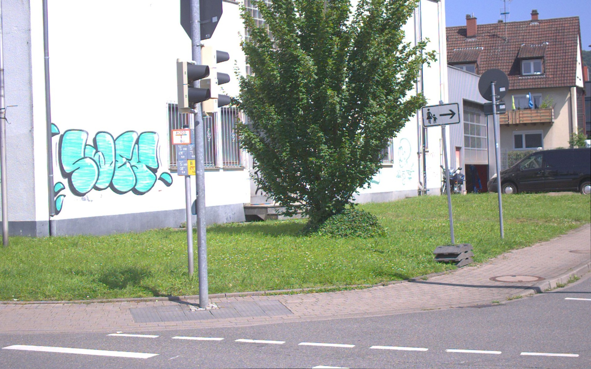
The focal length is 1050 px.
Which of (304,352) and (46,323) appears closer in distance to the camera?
(304,352)

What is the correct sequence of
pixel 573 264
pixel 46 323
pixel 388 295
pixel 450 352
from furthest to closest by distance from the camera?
pixel 573 264
pixel 388 295
pixel 46 323
pixel 450 352

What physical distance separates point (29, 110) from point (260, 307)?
9923 mm

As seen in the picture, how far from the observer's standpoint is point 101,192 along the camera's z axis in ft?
72.8

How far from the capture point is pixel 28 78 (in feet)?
68.3

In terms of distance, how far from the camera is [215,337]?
36.0ft

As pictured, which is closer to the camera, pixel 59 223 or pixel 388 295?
pixel 388 295

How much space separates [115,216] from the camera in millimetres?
22561

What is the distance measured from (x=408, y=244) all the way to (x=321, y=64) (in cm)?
384

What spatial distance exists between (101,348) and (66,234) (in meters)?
11.2

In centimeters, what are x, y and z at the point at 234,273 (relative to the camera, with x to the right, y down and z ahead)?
(-80, 124, 1422)

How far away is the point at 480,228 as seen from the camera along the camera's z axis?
70.3 ft

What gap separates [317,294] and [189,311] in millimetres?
1743

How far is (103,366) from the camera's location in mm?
9141

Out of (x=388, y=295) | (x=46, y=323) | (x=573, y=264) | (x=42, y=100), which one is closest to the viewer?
(x=46, y=323)

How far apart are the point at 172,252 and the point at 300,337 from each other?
650cm

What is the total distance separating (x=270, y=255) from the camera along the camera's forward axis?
1634 centimetres

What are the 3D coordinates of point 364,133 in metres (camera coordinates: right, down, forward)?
(1.29, -0.84, 19.02)

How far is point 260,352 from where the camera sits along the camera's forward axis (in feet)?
32.7

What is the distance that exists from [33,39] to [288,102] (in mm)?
5332

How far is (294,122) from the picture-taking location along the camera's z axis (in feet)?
63.3

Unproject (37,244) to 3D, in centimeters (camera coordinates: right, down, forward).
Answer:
(-450, 111, 1848)
